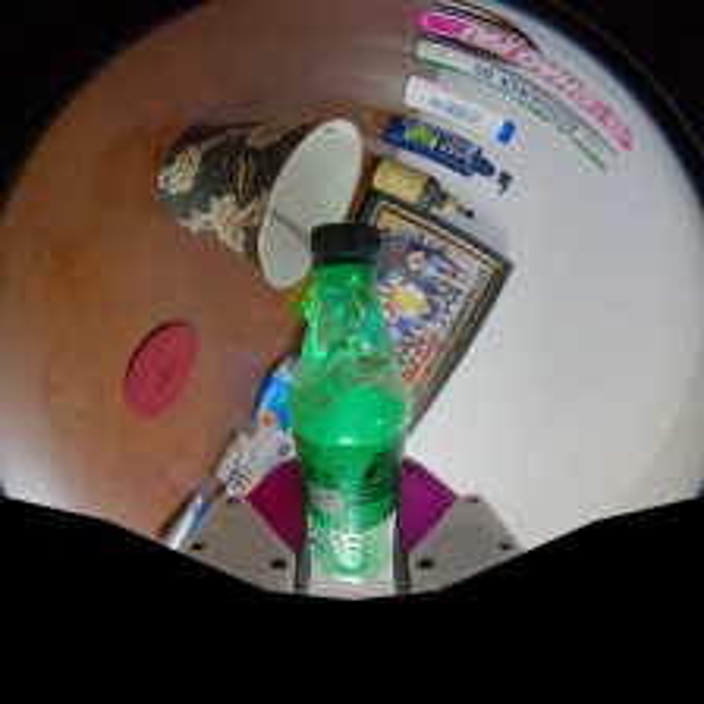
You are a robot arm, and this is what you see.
(1) Determine whether the red round coaster at [161, 369] is positioned farther from the camera than the white paper cup at [315, 196].
[A] No
[B] Yes
Solution: B
(2) I'm trying to figure out how much farther back pixel [363, 127] is than the green plastic bottle at [347, 394]. Any idea?
[A] 4.0 inches
[B] 7.7 inches
Solution: B
(3) i need the depth for the picture card at [435, 284]
[A] 22.5 inches
[B] 11.0 inches
Solution: A
(4) Ranking pixel [557, 482] and pixel [143, 290] by distance from the camera, which comes out farther?
[A] pixel [143, 290]
[B] pixel [557, 482]
Solution: B
(5) How far are the red round coaster at [161, 369] and the white paper cup at [315, 196] from each other?
[A] 3.4 inches
[B] 7.1 inches
Solution: B
(6) How far into the scene is pixel [542, 517], counting from the camera?
[A] 66.0 inches
[B] 32.1 inches
[C] 15.6 inches
Solution: B
(7) For this photo, is pixel [341, 510] or pixel [451, 322] closer to the camera?
[A] pixel [341, 510]
[B] pixel [451, 322]
Solution: A
